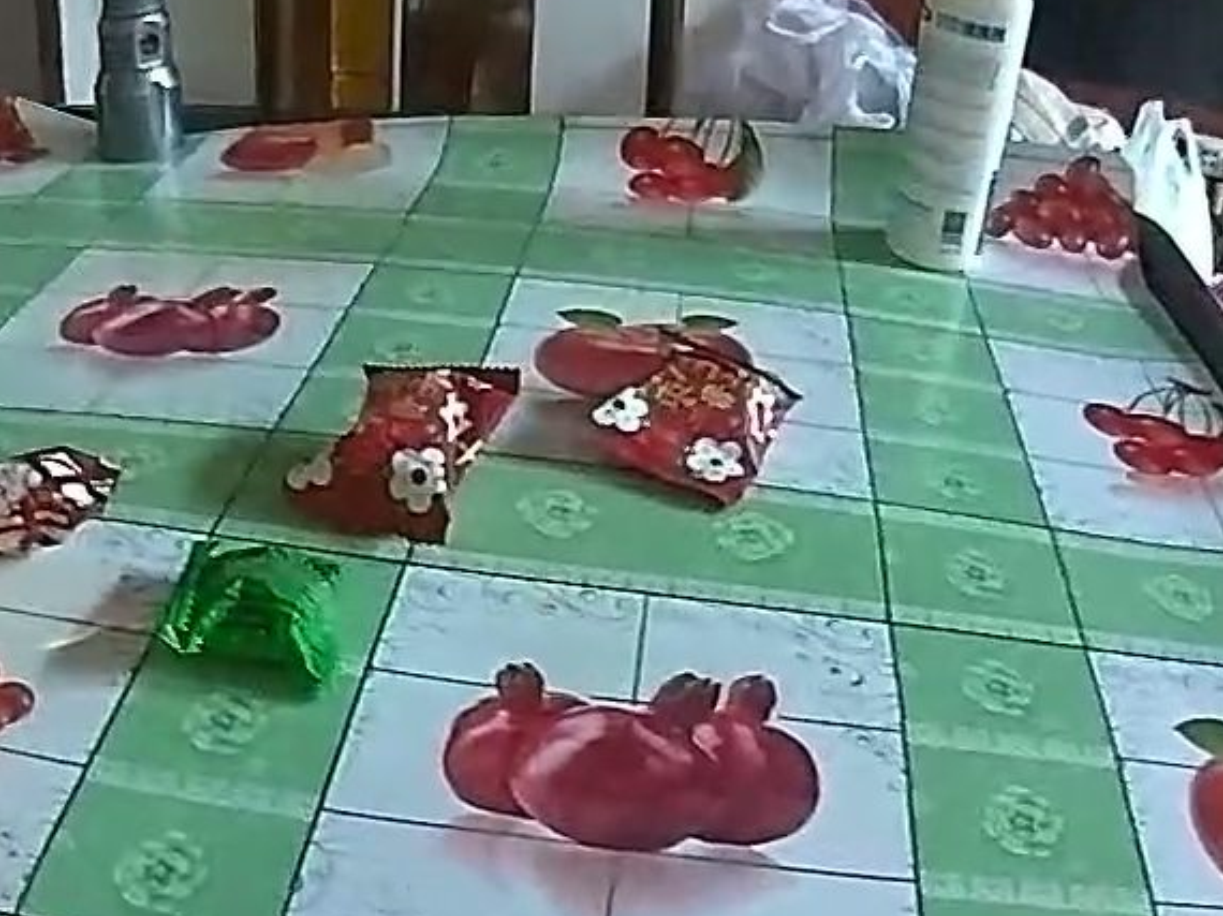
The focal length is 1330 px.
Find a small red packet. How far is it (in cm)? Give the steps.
Position in the image: (382, 479)
Opposite edges: (352, 531), (438, 368)
Apparent span = √((438 - 352)² + (531 - 368)²) = 184 px
Physical span ≈ 5.6 cm
Depth = focal length · physical span / apparent span = 1330 · 5.6 / 184 = 40.5 cm
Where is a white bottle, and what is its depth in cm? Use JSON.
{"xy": [979, 13], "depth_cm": 49.2}
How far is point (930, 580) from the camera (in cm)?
37.9
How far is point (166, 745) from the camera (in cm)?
30.5
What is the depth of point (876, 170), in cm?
61.2
